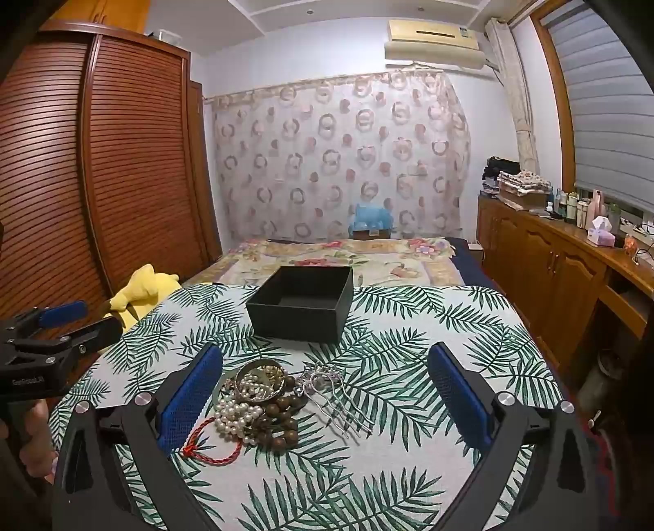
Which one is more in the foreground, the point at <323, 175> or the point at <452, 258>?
The point at <452, 258>
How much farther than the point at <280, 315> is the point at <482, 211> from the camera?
151 centimetres
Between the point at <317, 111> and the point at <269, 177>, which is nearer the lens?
The point at <317, 111>
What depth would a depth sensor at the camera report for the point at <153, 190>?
98 centimetres
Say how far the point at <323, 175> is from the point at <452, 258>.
134 centimetres
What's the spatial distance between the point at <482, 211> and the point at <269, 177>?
194 centimetres
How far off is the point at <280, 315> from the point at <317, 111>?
211 centimetres
